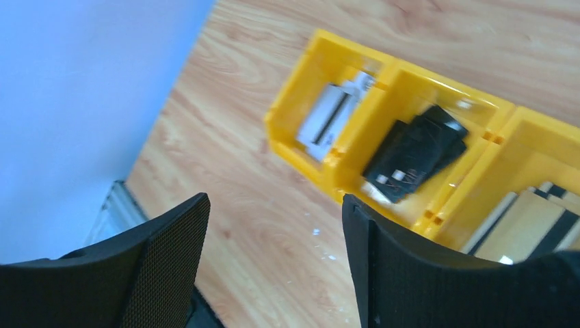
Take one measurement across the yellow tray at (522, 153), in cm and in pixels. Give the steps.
Physical size ~ 29.6 cm
Opposite edges: (278, 95), (520, 190)
Size in pixels = sqrt((520 - 278)**2 + (190 - 95)**2) = 260 px
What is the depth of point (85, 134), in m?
0.63
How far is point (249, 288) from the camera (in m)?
0.47
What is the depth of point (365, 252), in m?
0.10
